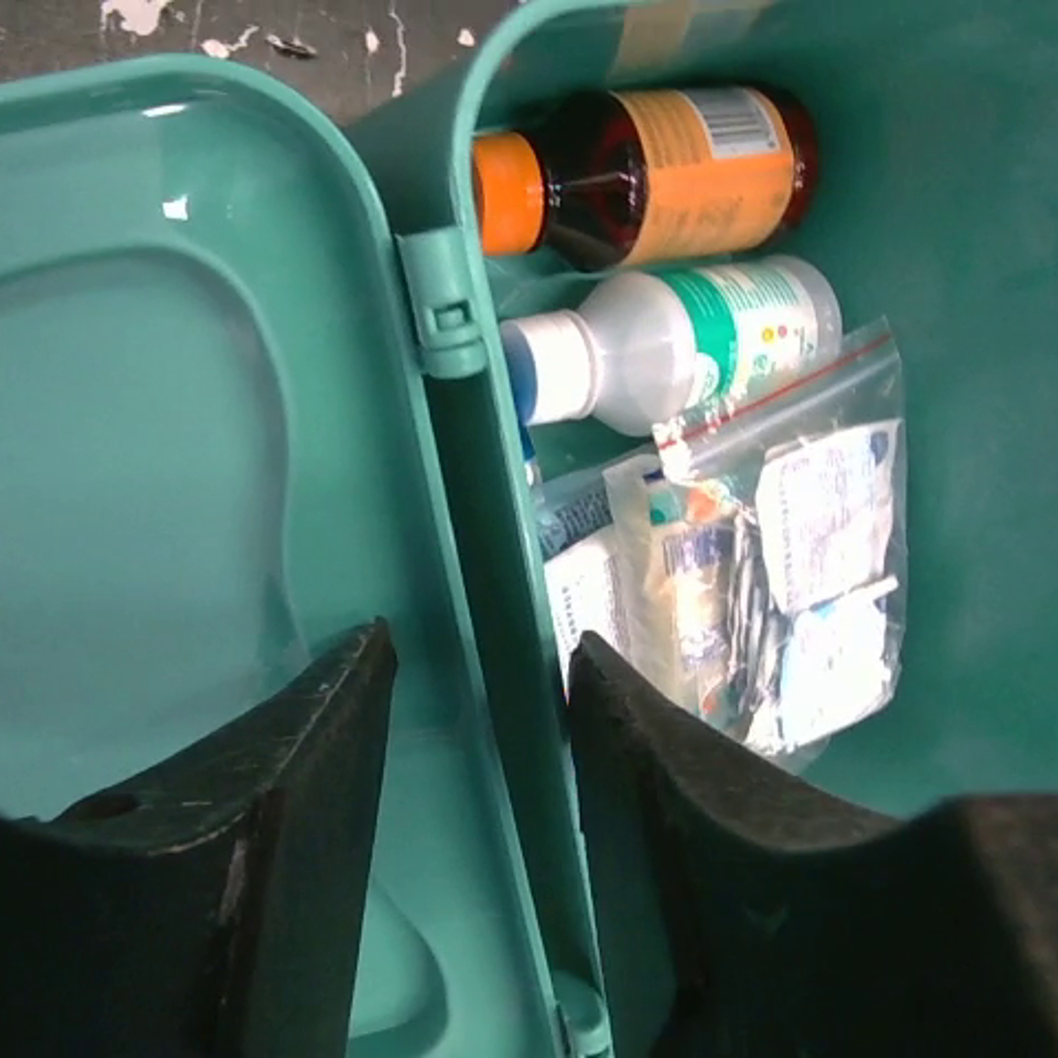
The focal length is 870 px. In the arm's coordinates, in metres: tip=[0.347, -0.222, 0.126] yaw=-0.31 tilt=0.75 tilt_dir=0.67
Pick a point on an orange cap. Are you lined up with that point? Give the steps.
Orange cap: at (508, 177)
Where the gripper would land, going straight down: (473, 644)
Offset right in the image ≈ 0.040 m
Offset up in the image ≈ 0.084 m
Image right, in the arm's axes = (cos(yaw), sin(yaw)) = (cos(-0.31), sin(-0.31)) = (0.952, -0.305)
Image up, in the arm's axes = (-sin(yaw), cos(yaw)) = (0.305, 0.952)
Move = offset right * image right + offset up * image up = 0.040 * (0.952, -0.305) + 0.084 * (0.305, 0.952) = (0.064, 0.068) m
Target = tip + move = (0.347, -0.222) + (0.064, 0.068) = (0.411, -0.154) m
Length of the move = sqrt(0.064^2 + 0.068^2) = 0.093 m
Lined up (within 0.02 m)? 0.093 >= 0.02, so no
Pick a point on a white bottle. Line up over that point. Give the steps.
White bottle: at (660, 342)
Where the gripper would land, going straight down: (473, 644)
Offset right in the image ≈ 0.072 m
Offset up in the image ≈ 0.047 m
Image right, in the arm's axes = (cos(yaw), sin(yaw)) = (cos(-0.31), sin(-0.31)) = (0.952, -0.305)
Image up, in the arm's axes = (-sin(yaw), cos(yaw)) = (0.305, 0.952)
Move = offset right * image right + offset up * image up = 0.072 * (0.952, -0.305) + 0.047 * (0.305, 0.952) = (0.083, 0.023) m
Target = tip + move = (0.347, -0.222) + (0.083, 0.023) = (0.430, -0.199) m
Length of the move = sqrt(0.083^2 + 0.023^2) = 0.086 m
Lined up already (within 0.02 m)? 0.086 >= 0.02, so no
